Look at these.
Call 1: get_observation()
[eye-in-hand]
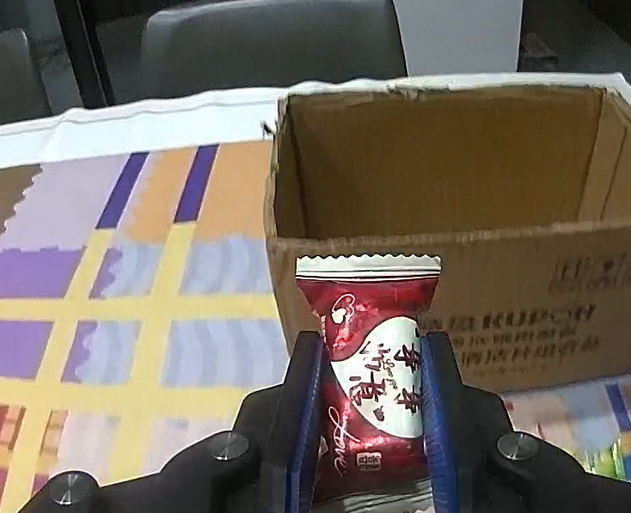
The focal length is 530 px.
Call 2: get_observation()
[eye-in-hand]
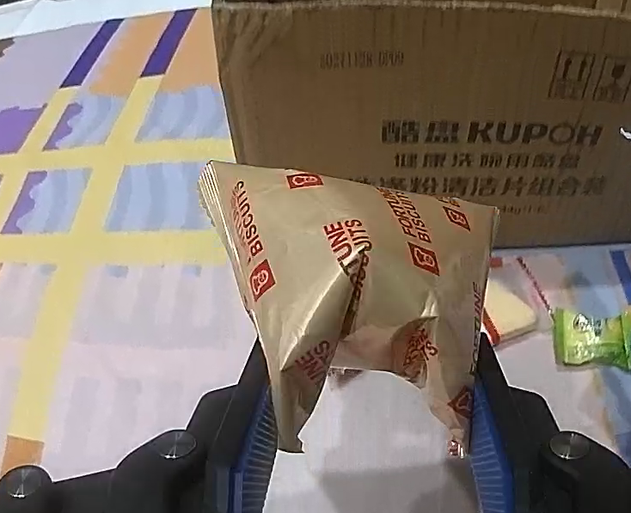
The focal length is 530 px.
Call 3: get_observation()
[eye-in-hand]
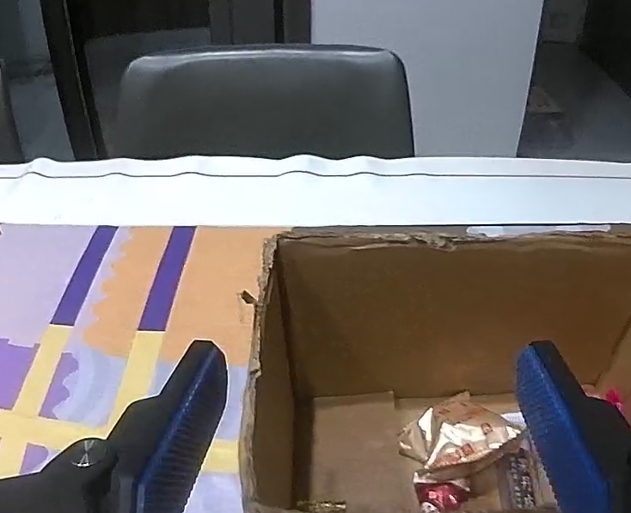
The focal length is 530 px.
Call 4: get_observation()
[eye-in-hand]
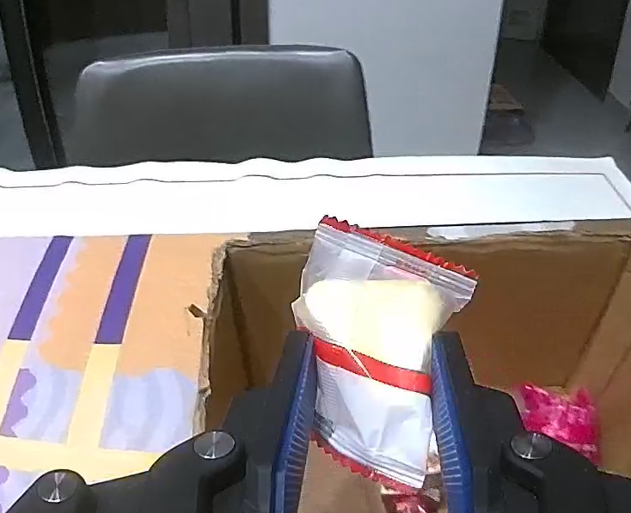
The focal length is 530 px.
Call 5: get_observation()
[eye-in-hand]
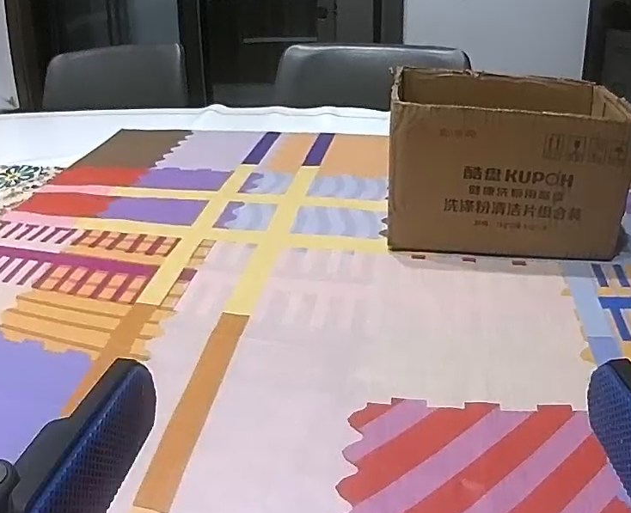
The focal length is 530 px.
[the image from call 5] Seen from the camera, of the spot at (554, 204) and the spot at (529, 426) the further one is the spot at (554, 204).
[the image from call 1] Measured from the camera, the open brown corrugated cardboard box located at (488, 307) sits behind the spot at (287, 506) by 18.1 cm.
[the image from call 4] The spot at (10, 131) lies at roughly 150.5 cm from the camera.
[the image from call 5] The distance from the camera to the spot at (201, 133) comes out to 84.7 cm.
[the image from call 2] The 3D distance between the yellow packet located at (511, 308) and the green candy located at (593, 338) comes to 4.5 cm.
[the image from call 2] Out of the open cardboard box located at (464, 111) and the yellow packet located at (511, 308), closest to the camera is the open cardboard box.
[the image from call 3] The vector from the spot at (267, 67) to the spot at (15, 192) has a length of 35.4 cm.
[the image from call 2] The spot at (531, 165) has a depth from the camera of 23.1 cm.
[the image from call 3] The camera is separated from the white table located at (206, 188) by 57.3 cm.
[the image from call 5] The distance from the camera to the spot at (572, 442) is 30.5 cm.
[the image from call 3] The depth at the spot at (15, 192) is 58.1 cm.
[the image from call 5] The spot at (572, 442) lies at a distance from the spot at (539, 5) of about 148.4 cm.
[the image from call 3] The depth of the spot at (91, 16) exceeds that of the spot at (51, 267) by 250.2 cm.
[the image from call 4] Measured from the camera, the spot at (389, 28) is 121.9 cm away.
